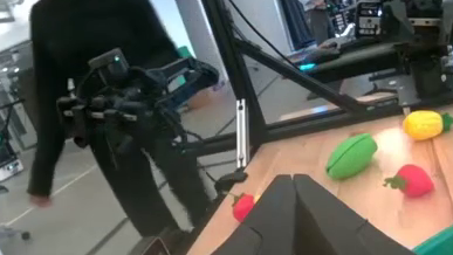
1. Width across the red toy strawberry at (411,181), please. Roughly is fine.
4 centimeters
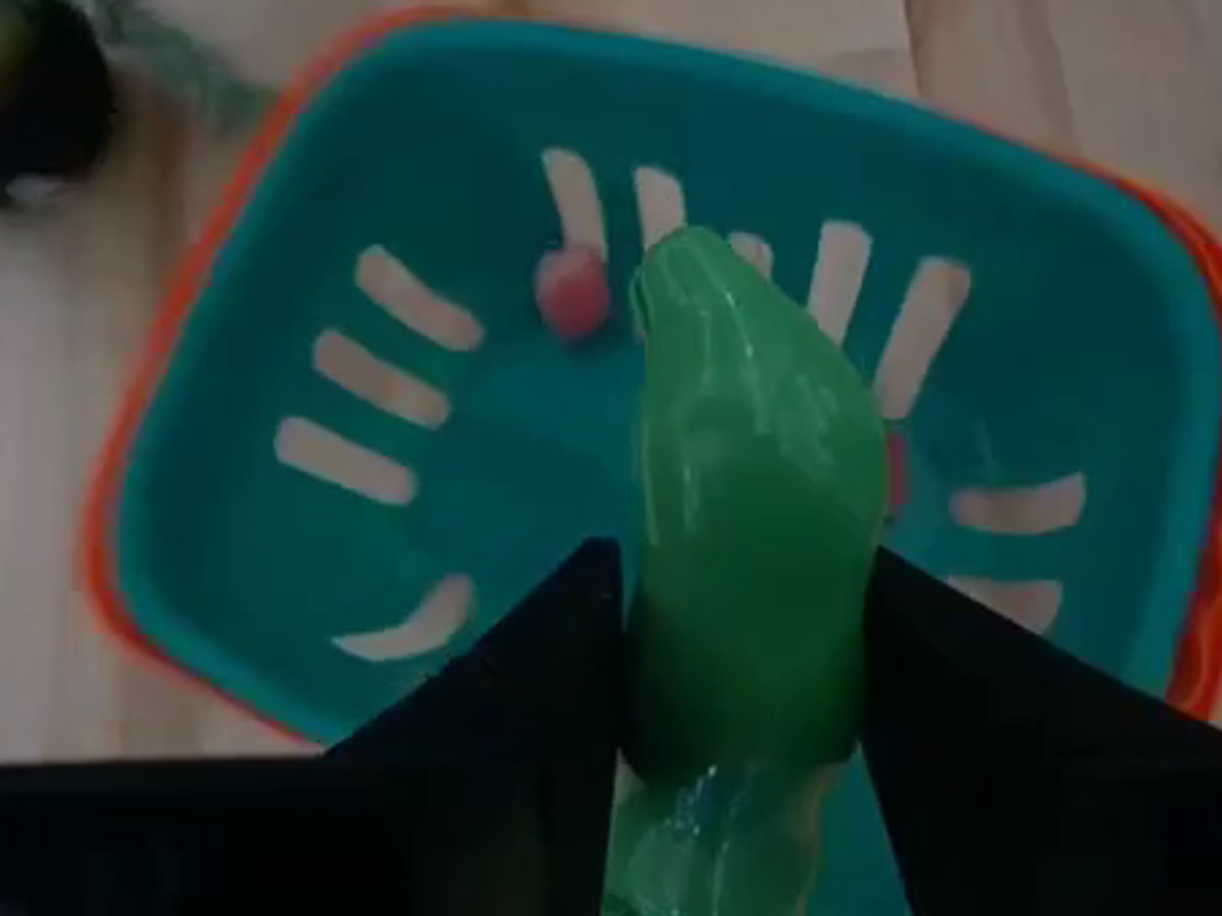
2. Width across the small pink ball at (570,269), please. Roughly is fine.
2 centimeters
